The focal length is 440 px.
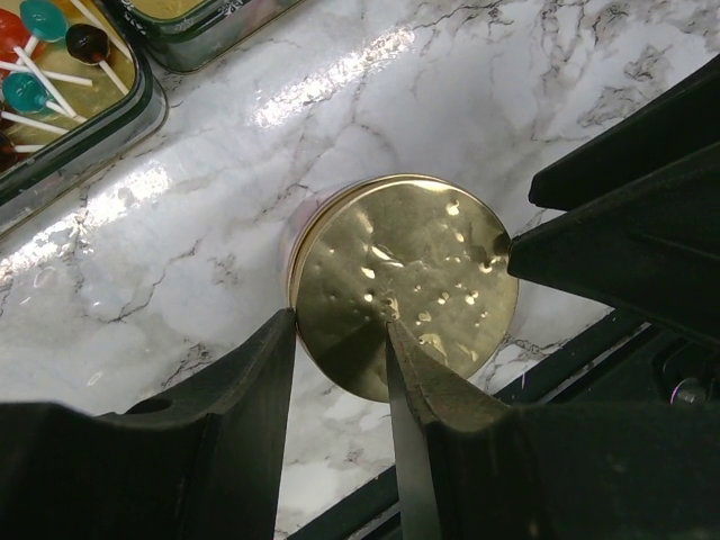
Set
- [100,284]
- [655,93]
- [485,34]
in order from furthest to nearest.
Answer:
[655,93], [485,34], [100,284]

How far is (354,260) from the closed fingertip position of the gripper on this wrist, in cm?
2.4

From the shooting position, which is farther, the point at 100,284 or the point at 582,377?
the point at 582,377

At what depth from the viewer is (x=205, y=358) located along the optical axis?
0.210 metres

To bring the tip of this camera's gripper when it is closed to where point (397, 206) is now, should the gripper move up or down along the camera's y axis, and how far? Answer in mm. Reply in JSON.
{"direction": "up", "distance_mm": 41}

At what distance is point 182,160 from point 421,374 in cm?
15.3

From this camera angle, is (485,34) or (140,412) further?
(485,34)

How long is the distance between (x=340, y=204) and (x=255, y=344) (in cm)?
5.5

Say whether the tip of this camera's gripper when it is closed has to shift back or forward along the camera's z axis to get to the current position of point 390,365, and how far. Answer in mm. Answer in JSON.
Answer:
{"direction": "back", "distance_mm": 31}

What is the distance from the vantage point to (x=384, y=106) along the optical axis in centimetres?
21.4

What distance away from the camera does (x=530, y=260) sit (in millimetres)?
135

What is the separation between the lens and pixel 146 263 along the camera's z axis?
19.7 cm

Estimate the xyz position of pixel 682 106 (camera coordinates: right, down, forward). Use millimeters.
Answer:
(101, -54, 138)

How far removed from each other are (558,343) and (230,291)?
0.194 meters

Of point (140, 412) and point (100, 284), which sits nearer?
point (140, 412)

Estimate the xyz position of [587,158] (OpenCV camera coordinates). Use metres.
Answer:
(0.081, -0.042, 0.158)

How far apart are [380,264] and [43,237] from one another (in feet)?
0.479

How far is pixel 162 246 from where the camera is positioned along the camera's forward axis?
19.7 centimetres

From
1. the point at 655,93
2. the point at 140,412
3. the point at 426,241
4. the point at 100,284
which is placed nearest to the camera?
the point at 140,412

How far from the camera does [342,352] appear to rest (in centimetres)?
15.1

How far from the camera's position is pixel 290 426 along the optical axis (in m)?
0.118

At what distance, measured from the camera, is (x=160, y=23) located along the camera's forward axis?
136 millimetres

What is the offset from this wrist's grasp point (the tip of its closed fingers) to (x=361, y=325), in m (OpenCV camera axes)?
(0.006, -0.002, 0.001)

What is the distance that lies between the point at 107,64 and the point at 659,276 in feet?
0.676

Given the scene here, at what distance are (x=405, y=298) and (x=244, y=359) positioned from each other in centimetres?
6.3

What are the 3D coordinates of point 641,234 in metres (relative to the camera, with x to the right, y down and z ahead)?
(0.074, -0.011, 0.116)

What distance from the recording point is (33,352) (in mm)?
190
